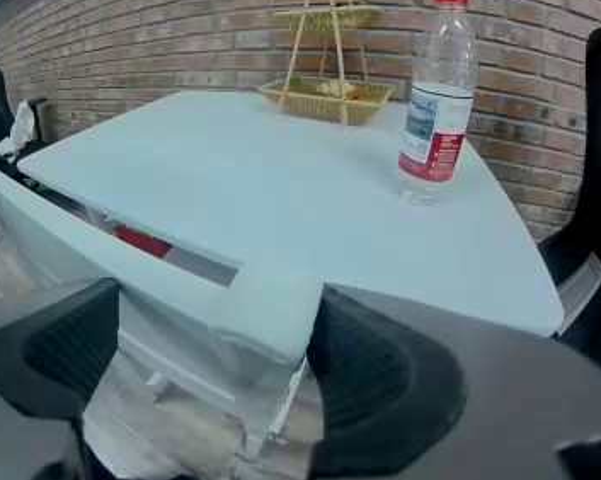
Input: Of pixel (x=96, y=101) and pixel (x=154, y=131), which lies nearer to the camera?
Output: pixel (x=154, y=131)
Input: What distance is pixel (x=366, y=150) from the camera at (m)?
Output: 0.404 metres
Input: Order pixel (x=406, y=118) and pixel (x=324, y=390) by distance to the camera: which is closest?
Output: pixel (x=324, y=390)
Input: distance camera pixel (x=143, y=111)
[m]
Output: 0.525 metres
